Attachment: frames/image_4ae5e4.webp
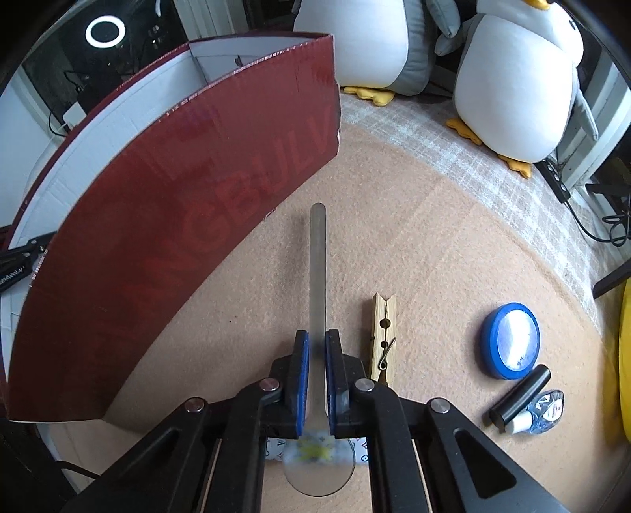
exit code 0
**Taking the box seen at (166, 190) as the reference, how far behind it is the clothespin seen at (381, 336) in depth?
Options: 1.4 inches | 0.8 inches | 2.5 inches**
1.4 inches

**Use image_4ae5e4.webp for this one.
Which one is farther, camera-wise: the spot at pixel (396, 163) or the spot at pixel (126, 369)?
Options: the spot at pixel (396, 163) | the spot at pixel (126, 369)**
the spot at pixel (396, 163)

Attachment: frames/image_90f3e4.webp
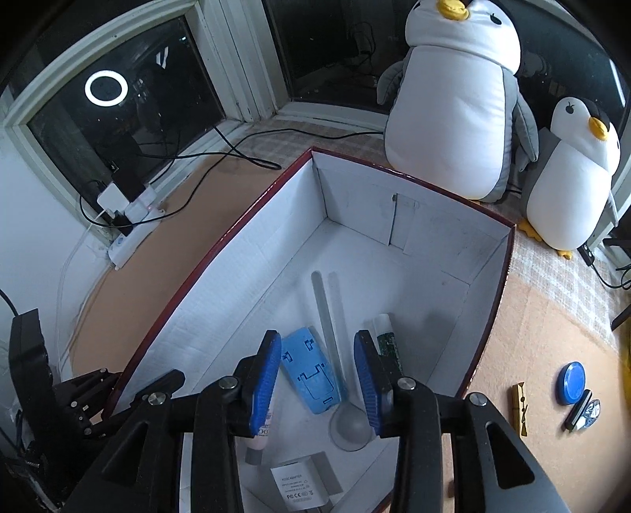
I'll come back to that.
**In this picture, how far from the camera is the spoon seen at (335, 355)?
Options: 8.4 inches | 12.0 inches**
8.4 inches

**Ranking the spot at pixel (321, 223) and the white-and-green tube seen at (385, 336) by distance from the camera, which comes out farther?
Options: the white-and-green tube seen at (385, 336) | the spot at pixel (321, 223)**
the spot at pixel (321, 223)

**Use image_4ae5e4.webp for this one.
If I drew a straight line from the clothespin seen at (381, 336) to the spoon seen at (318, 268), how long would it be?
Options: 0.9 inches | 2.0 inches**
2.0 inches

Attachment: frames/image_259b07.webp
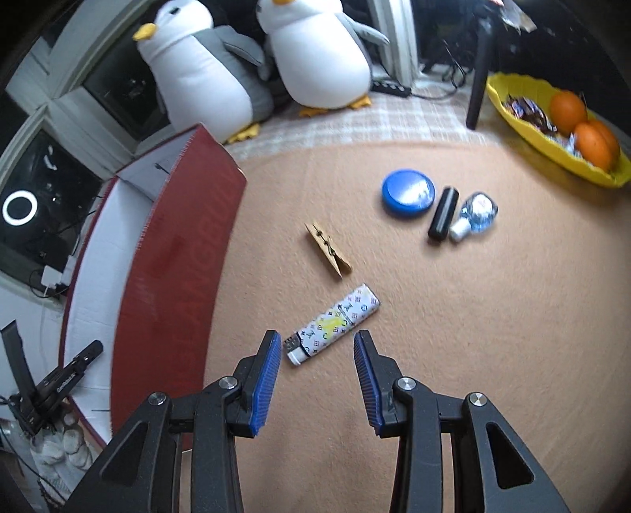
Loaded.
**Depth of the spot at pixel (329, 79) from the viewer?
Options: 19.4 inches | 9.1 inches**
9.1 inches

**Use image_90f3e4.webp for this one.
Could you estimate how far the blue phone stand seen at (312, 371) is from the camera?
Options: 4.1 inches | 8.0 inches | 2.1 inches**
8.0 inches

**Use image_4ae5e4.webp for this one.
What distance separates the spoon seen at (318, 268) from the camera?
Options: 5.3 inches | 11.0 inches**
5.3 inches

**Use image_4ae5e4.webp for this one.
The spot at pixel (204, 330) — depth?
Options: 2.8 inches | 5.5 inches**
5.5 inches

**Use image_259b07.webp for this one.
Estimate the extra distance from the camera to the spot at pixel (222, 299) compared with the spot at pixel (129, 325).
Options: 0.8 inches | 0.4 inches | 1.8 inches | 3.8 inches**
3.8 inches

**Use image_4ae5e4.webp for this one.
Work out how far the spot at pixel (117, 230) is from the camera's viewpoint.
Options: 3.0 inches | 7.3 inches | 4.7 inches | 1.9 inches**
3.0 inches

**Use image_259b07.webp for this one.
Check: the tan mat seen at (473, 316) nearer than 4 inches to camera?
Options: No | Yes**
No

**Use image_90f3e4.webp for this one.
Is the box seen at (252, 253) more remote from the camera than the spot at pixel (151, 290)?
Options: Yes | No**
No

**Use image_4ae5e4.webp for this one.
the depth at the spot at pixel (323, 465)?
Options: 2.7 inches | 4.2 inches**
4.2 inches

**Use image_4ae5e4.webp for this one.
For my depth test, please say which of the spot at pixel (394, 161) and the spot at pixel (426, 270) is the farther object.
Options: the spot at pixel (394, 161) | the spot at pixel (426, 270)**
the spot at pixel (394, 161)

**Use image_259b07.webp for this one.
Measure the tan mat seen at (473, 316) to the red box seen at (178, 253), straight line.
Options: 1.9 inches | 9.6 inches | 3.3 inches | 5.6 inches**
9.6 inches

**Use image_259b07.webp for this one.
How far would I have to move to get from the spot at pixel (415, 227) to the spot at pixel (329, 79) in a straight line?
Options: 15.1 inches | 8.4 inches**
8.4 inches

